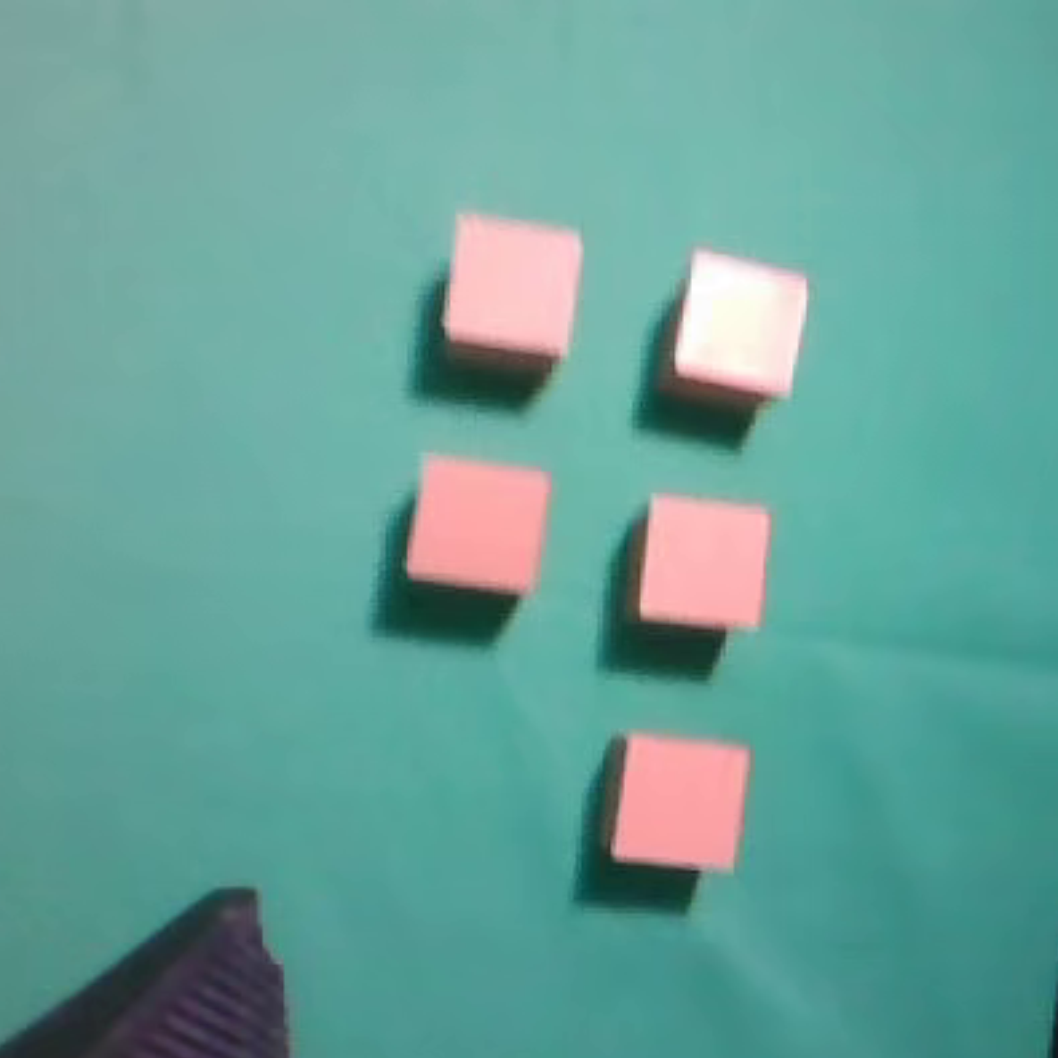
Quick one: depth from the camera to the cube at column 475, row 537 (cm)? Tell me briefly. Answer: Roughly 29.5 centimeters.
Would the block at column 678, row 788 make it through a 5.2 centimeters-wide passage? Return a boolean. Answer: True
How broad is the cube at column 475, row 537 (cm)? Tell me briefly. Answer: About 2.8 centimeters, judging by the image.
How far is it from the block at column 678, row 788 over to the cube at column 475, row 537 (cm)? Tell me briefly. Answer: Roughly 7.3 centimeters.
